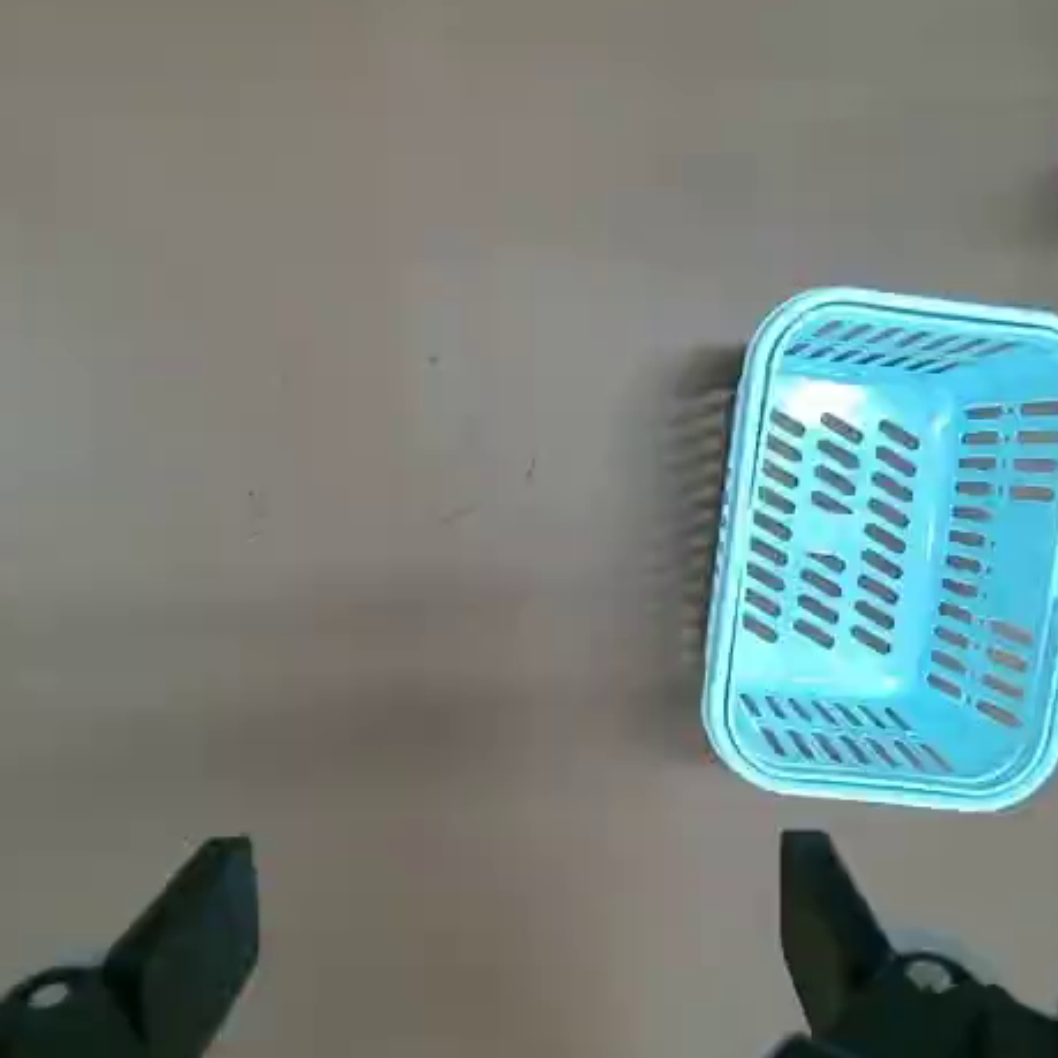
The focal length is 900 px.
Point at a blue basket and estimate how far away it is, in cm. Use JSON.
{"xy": [918, 471], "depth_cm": 62.0}
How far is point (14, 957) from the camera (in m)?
0.634
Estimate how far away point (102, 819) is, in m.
0.628
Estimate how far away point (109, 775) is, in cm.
62.6
